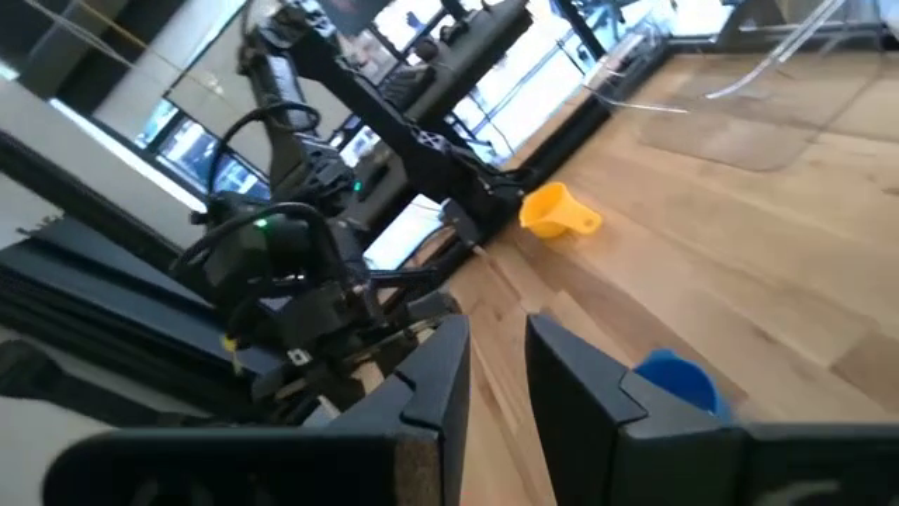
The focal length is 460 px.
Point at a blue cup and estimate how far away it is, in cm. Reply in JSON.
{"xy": [672, 373], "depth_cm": 33.0}
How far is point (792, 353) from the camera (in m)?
0.315
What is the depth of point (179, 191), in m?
3.390
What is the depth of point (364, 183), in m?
1.188
